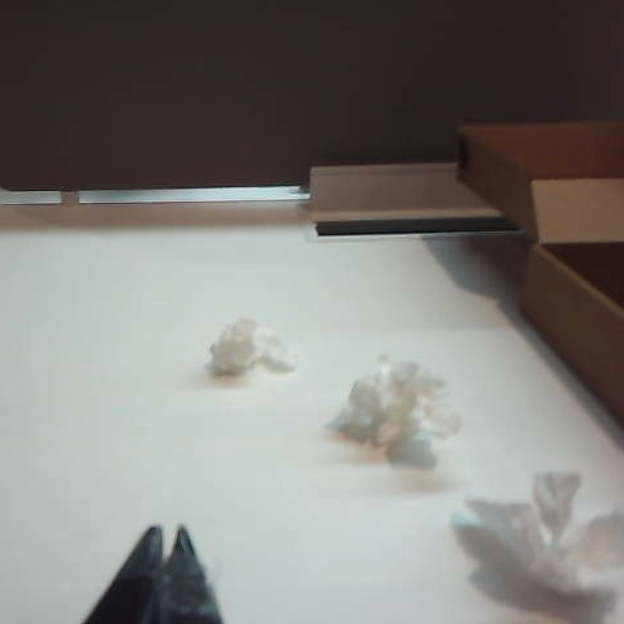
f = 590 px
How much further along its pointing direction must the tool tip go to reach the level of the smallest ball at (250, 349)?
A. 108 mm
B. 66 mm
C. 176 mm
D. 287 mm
D

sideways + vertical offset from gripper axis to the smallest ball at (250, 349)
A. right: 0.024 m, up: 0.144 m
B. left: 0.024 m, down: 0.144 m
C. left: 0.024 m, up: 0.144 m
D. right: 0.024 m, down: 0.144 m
D

